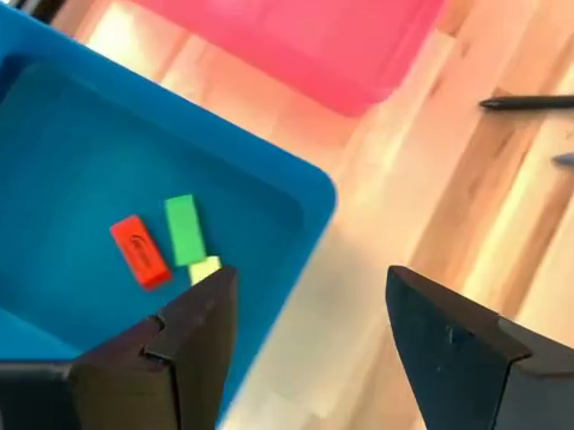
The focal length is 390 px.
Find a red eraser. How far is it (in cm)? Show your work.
Position in the image: (136, 243)
Endpoints: (123, 221), (157, 284)
Span in the image = sqrt((157 - 123)**2 + (284 - 221)**2) = 72 px
Physical span ~ 5.0 cm
Distance from the camera = focal length * physical span / span in the image = 390 * 5.0 / 72 = 27.1 cm
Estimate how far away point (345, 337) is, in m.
0.274
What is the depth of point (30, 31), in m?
0.241
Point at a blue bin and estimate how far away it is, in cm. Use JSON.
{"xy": [50, 146], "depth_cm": 28.0}
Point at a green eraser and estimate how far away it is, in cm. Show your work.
Position in the image: (179, 206)
Endpoints: (179, 197), (191, 263)
Span in the image = sqrt((191 - 179)**2 + (263 - 197)**2) = 67 px
Physical span ~ 4.7 cm
Distance from the camera = focal length * physical span / span in the image = 390 * 4.7 / 67 = 27.4 cm
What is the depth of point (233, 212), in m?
0.279
